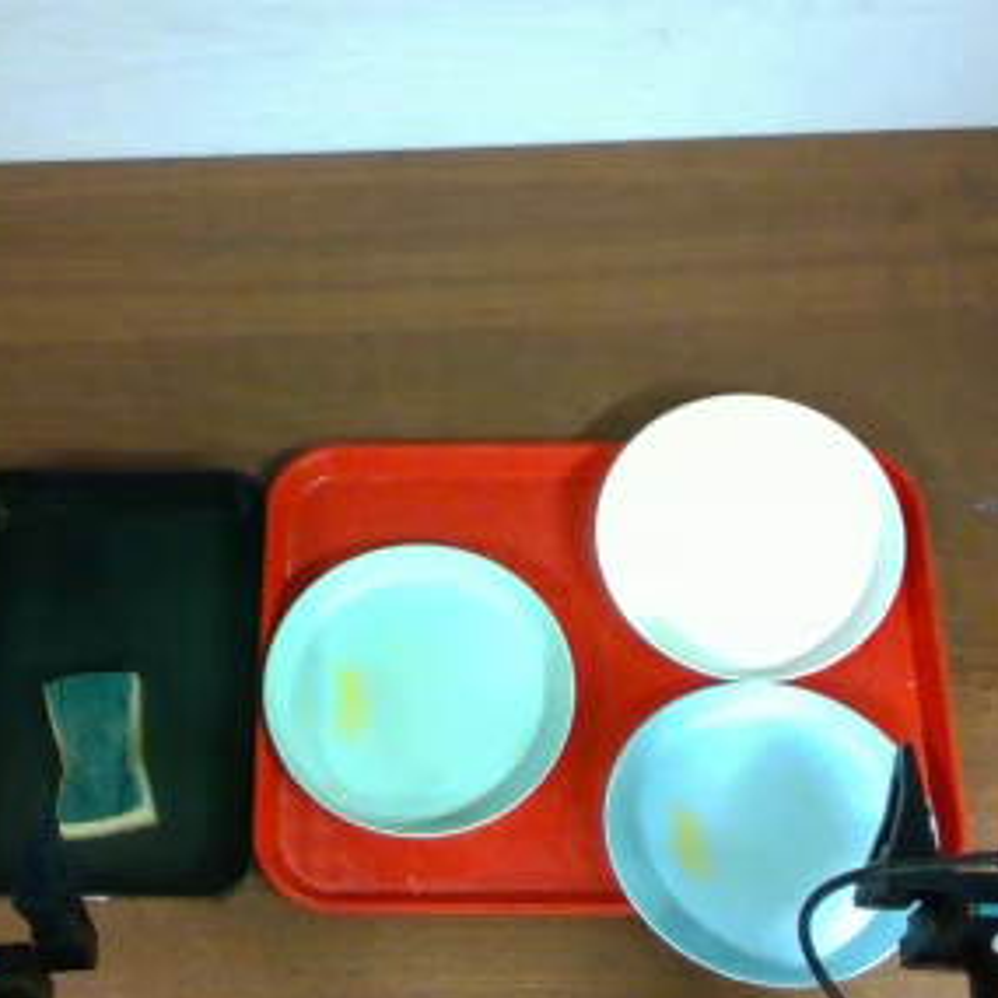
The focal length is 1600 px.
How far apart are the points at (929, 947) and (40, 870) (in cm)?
40.2
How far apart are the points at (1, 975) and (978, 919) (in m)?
0.426
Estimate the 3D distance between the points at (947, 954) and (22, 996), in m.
0.421
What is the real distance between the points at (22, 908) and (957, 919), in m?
0.408
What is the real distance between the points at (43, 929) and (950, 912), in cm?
40.1
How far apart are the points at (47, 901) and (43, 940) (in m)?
0.028
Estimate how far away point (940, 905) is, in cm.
70.6
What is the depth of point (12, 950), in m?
0.695
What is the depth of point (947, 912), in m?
0.701
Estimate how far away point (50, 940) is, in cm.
71.9
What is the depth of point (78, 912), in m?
0.750
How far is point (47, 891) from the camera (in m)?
0.703
